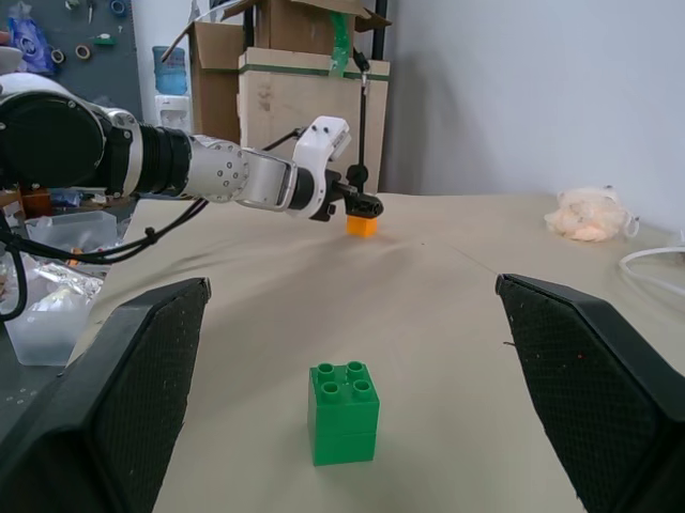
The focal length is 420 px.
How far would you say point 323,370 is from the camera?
8.91 inches

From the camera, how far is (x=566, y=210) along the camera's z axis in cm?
63.4

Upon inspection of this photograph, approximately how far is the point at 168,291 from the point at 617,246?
2.177 ft

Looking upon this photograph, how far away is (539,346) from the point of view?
85 millimetres

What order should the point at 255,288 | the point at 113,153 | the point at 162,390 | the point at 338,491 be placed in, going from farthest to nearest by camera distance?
the point at 255,288, the point at 113,153, the point at 338,491, the point at 162,390

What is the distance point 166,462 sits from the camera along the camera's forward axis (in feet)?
0.245

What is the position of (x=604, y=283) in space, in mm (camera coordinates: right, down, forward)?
(290, 33, 456)

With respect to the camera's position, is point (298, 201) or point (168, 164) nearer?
point (168, 164)

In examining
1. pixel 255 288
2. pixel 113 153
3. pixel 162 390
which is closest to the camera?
pixel 162 390

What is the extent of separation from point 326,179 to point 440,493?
35.0 centimetres

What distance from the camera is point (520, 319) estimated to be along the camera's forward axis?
0.309 feet

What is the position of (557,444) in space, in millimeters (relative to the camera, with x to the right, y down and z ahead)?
(41, 36, 78)

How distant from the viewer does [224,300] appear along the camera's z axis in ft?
1.256

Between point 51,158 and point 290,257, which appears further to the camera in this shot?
point 290,257

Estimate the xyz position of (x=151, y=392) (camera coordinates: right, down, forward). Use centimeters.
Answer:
(-3.1, 2.3, 7.0)

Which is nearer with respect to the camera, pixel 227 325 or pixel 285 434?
pixel 285 434

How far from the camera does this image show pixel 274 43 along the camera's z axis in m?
1.208

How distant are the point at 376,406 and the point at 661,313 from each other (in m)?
0.341

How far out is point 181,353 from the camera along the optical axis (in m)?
0.085

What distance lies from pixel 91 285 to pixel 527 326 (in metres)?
1.573

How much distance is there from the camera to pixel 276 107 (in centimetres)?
124.2

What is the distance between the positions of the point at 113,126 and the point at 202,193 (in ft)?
0.307

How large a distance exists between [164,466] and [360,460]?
0.550 ft
